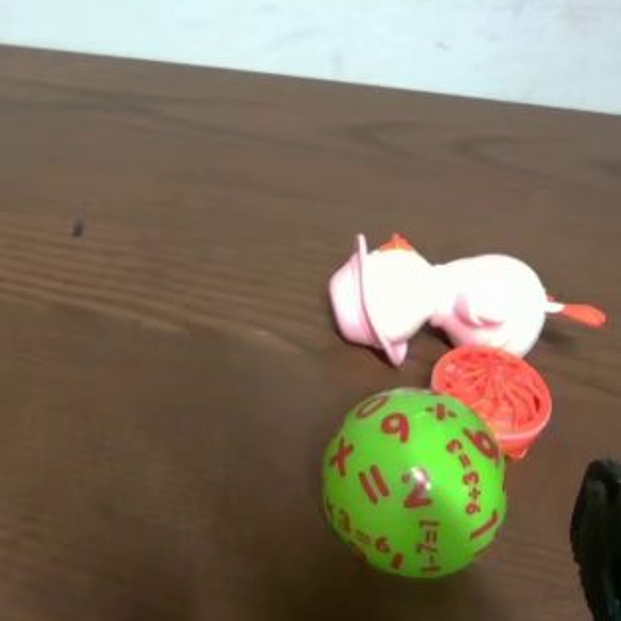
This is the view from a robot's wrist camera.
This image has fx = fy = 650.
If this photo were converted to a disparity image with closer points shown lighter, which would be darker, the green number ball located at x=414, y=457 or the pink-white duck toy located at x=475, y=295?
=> The pink-white duck toy
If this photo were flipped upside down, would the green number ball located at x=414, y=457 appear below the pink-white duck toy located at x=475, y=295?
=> No
